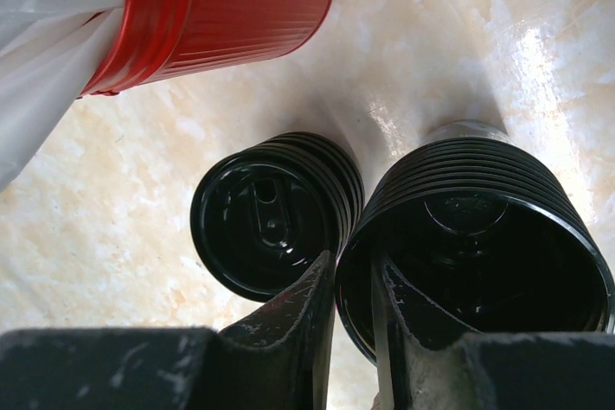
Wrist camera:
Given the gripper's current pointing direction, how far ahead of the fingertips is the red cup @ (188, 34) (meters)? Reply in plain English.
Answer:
Only counting the approach direction, the red cup @ (188, 34) is forward of the fingertip plane by 0.043 meters.
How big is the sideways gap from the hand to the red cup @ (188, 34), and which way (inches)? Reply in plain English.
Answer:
Lining my fingers up with the red cup @ (188, 34) takes a sideways move of 2.1 inches left.
